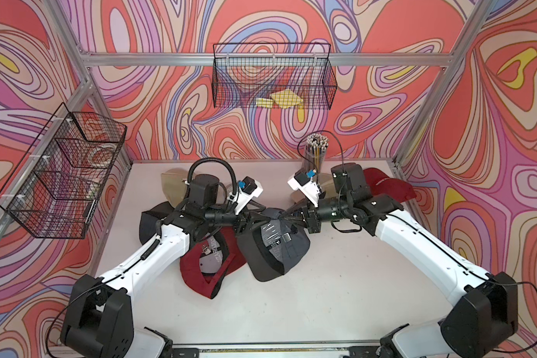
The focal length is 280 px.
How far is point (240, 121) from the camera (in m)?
1.130
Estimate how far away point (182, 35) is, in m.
0.880
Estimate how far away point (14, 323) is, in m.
0.662
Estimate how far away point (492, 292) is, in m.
0.454
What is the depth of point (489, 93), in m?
0.793
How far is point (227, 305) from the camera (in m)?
0.863
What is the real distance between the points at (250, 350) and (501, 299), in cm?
59.2
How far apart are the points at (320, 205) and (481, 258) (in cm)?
55.2
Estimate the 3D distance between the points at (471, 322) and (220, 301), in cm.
63.4
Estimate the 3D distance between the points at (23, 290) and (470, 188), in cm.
127.3
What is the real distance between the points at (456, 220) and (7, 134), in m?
1.280
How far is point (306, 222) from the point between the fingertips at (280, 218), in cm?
7.0
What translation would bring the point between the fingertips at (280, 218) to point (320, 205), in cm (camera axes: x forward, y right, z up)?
-6.0, 8.9, 3.8
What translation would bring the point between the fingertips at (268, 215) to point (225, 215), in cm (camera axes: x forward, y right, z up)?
-7.0, -10.8, 0.7
